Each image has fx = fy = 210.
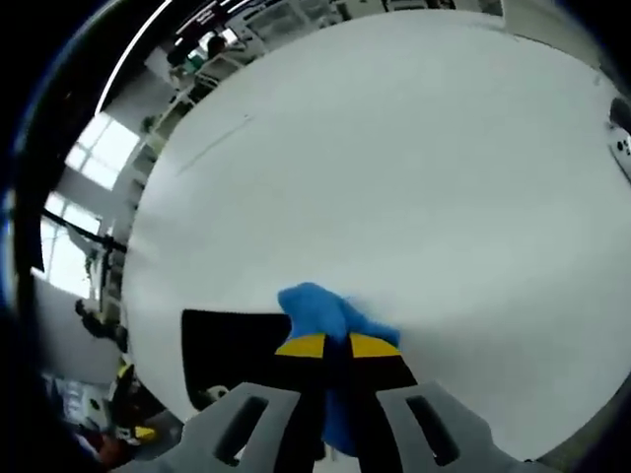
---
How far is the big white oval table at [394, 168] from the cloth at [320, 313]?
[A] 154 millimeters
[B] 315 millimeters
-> [A] 154 millimeters
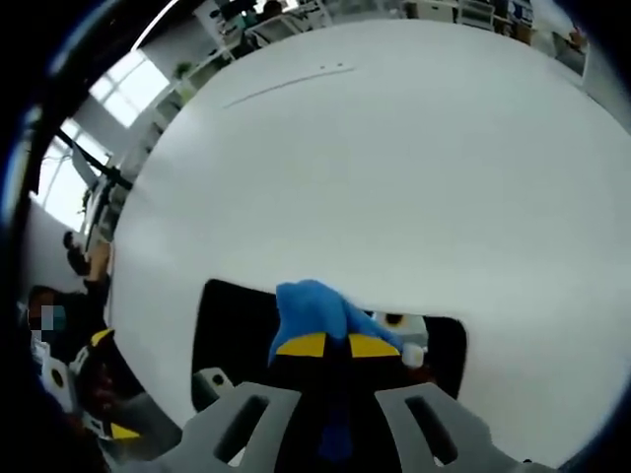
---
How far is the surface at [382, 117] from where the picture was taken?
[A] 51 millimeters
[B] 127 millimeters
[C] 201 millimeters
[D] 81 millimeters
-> [C] 201 millimeters
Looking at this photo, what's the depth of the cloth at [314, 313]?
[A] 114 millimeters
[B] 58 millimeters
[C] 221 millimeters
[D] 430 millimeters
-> [A] 114 millimeters
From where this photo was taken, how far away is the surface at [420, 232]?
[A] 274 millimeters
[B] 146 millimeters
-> [B] 146 millimeters
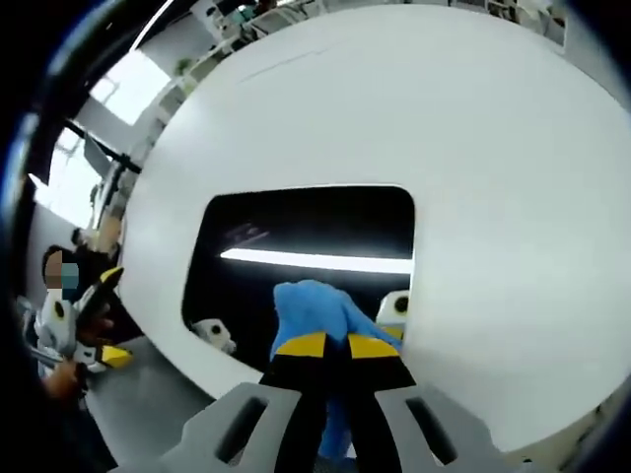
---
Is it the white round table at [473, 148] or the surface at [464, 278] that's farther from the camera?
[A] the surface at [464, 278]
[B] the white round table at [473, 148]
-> [B] the white round table at [473, 148]
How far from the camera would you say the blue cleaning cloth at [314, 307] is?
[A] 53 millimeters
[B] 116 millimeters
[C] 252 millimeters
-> [B] 116 millimeters
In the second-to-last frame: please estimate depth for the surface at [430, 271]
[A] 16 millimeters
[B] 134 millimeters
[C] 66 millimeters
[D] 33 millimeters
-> [B] 134 millimeters
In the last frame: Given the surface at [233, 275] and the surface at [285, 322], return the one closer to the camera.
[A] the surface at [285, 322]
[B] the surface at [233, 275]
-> [A] the surface at [285, 322]
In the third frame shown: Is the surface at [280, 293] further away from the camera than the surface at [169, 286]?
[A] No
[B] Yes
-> [A] No
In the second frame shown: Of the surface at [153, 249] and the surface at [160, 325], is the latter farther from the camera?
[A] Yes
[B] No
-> [B] No
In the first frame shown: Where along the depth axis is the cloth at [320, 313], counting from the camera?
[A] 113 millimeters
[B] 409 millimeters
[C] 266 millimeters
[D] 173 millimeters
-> [A] 113 millimeters
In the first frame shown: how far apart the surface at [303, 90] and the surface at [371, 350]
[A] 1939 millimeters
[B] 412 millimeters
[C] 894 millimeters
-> [B] 412 millimeters
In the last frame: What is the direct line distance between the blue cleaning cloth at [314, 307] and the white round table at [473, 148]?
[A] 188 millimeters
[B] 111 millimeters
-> [A] 188 millimeters
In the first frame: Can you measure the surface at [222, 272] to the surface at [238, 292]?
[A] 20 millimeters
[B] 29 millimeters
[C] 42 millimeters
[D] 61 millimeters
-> [C] 42 millimeters
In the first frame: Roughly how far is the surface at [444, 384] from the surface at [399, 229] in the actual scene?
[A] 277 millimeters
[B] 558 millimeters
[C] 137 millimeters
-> [C] 137 millimeters
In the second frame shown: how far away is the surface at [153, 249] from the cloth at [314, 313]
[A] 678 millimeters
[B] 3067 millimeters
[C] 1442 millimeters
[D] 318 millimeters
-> [D] 318 millimeters
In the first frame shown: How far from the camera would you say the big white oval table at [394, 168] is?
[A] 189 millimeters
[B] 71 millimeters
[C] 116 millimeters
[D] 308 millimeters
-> [A] 189 millimeters
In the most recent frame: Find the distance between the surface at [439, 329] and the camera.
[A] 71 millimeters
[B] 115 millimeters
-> [B] 115 millimeters
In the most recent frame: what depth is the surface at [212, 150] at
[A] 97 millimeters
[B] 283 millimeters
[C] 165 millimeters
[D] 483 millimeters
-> [B] 283 millimeters
